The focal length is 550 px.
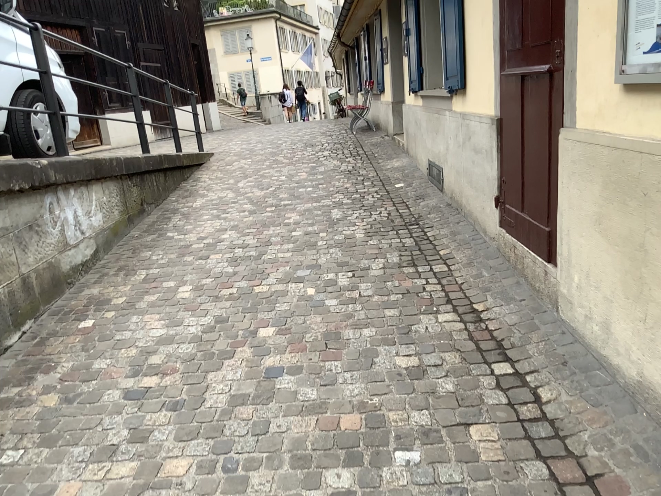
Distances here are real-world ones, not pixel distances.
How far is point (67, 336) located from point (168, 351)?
2.52ft

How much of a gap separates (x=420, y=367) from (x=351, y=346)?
1.33 ft

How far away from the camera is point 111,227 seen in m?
4.86

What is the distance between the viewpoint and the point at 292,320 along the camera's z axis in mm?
3164

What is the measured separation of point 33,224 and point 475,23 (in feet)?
10.6

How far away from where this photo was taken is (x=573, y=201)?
2.41 m

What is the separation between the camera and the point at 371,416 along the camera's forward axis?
2.25 meters

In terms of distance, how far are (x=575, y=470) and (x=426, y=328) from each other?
1.15m

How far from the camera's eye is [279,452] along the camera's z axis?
6.88 ft

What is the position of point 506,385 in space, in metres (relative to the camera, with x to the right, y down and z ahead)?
(0.78, 0.59, 2.35)

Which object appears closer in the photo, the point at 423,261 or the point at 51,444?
the point at 51,444

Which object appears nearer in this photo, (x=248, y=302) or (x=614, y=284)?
(x=614, y=284)

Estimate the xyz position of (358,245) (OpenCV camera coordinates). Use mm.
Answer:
(265, -22, 4250)

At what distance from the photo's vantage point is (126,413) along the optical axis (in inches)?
95.8

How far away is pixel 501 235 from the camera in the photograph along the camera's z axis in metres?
3.49

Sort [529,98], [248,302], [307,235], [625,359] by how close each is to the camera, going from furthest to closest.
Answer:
1. [307,235]
2. [248,302]
3. [529,98]
4. [625,359]

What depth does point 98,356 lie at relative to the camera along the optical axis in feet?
9.73

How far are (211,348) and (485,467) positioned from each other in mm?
1561

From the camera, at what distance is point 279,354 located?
2.81 metres

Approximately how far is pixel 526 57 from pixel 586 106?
66 cm

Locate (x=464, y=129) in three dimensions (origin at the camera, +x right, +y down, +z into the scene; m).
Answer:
(1.03, -0.88, 4.04)

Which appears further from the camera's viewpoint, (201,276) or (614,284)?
(201,276)

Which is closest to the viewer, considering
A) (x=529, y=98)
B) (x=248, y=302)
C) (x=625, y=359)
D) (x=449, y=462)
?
(x=449, y=462)
